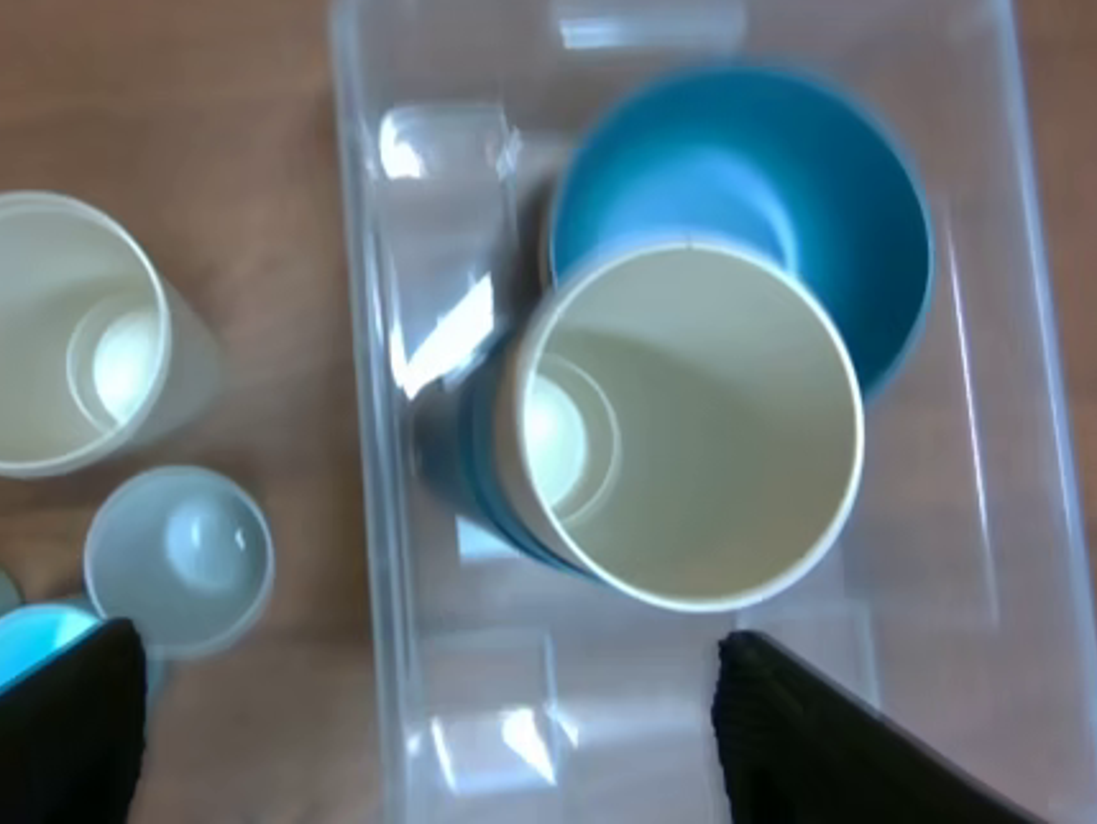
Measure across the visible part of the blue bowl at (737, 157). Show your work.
True span ≈ 16.3 cm
Edge pixels: (581, 146), (931, 268)
Apparent span = √((931 - 581)² + (268 - 146)²) = 371 px
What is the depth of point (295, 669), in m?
0.42
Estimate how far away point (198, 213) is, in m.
0.44
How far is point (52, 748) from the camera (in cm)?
7.2
